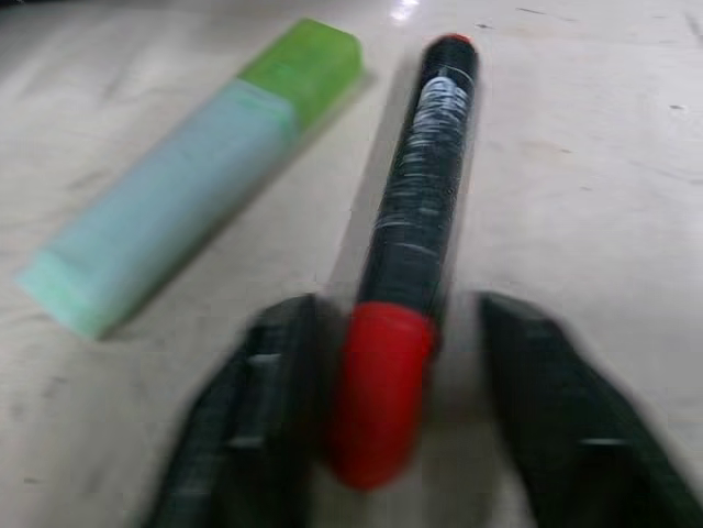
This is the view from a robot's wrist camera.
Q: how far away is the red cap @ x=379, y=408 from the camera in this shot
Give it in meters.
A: 0.078 meters
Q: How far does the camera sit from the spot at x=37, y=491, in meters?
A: 0.085 meters
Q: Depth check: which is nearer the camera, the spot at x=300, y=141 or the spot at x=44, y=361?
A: the spot at x=44, y=361
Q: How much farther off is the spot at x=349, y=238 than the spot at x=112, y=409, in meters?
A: 0.023 meters
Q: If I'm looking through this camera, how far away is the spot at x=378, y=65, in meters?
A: 0.151 meters
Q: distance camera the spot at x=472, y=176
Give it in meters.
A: 0.121 meters
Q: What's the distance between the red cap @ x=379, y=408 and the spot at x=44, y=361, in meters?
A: 0.079 meters
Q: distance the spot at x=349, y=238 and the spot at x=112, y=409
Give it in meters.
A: 0.068 meters
